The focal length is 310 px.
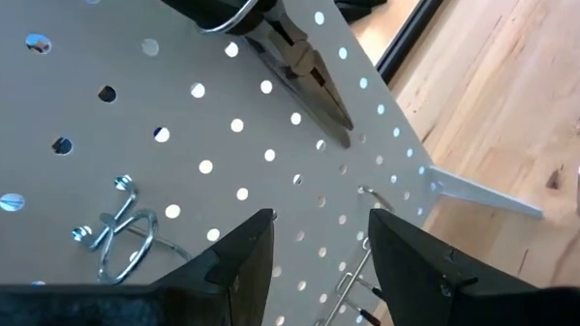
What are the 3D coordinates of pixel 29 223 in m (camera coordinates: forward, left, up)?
(0.113, 0.094, -0.022)

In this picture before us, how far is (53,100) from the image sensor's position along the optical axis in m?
0.112

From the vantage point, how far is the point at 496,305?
4.8cm

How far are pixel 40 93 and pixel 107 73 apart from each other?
0.023m

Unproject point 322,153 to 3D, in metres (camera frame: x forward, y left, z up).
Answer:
(0.191, -0.020, 0.006)

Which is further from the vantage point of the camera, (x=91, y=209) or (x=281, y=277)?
(x=281, y=277)

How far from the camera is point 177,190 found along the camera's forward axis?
0.470 ft

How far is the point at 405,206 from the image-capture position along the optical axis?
247 millimetres

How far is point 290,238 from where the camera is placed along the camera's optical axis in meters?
0.188

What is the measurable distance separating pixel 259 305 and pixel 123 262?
0.266 ft

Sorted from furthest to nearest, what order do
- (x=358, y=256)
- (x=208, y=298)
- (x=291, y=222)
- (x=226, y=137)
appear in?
(x=358, y=256) > (x=291, y=222) > (x=226, y=137) > (x=208, y=298)

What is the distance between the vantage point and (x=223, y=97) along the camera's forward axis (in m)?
0.149

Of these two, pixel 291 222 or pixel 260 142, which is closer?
pixel 260 142

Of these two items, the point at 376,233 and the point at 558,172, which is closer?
the point at 376,233

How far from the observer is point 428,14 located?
0.424 metres

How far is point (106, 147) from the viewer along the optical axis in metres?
0.124

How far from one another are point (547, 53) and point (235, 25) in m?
0.327

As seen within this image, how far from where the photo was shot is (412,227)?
87 millimetres

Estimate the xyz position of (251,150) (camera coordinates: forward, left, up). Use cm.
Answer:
(16.3, 2.0, 0.6)

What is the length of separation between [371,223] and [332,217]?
10.1cm

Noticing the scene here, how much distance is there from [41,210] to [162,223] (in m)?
0.043

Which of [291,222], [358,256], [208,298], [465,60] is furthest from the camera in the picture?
[465,60]

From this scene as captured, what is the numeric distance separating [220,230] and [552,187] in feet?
0.815
